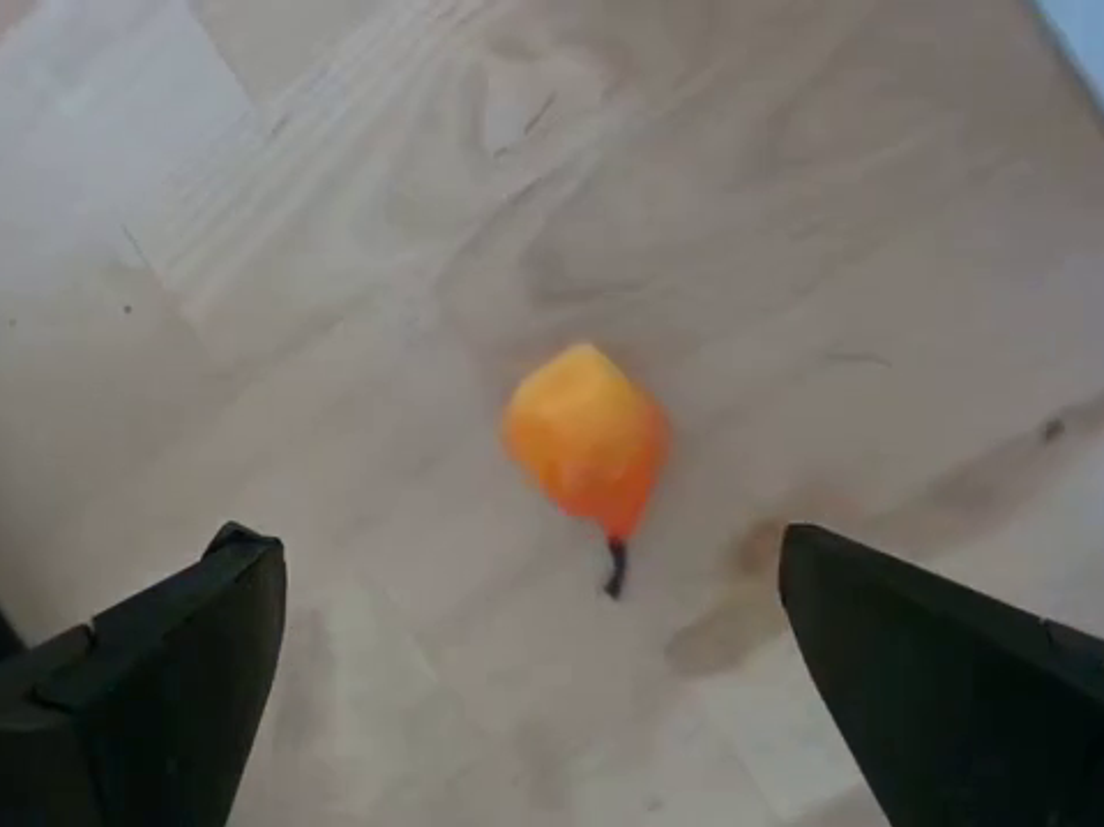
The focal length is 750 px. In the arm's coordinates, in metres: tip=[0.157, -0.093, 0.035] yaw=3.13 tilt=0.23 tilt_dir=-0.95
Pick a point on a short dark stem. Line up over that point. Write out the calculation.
Short dark stem: pixel (618, 542)
Spot straight below the gripper: (540, 485)
Gap right in the image ~ 0.016 m
Gap up in the image ~ -0.015 m
Image right, in the arm's axes = (cos(yaw), sin(yaw)) = (cos(3.13), sin(3.13)) = (-1.000, 0.012)
Image up, in the arm's axes = (-sin(yaw), cos(yaw)) = (-0.012, -1.000)
Move = gap right * image right + gap up * image up = 0.016 * (-1.000, 0.012) + (-0.015) * (-0.012, -1.000) = (-0.016, 0.015) m
Goal = tip + move = (0.157, -0.093) + (-0.016, 0.015) = (0.141, -0.078) m
Length of the move = sqrt((-0.016)**2 + 0.015**2) = 0.022 m
Lined up before the move (within 0.02 m)? 0.022 >= 0.02, so no
